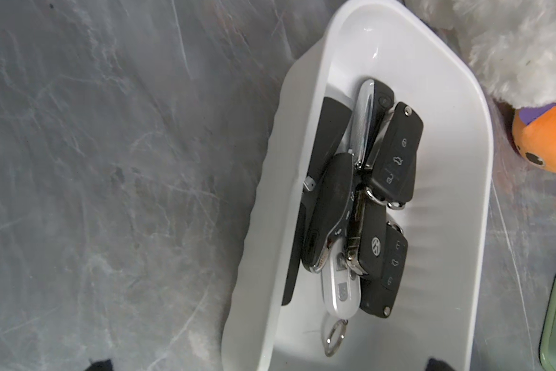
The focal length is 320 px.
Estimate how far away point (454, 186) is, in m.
0.248
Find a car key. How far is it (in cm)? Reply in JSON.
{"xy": [377, 290], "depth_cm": 23.6}
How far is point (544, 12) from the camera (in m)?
0.189
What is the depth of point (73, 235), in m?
0.156
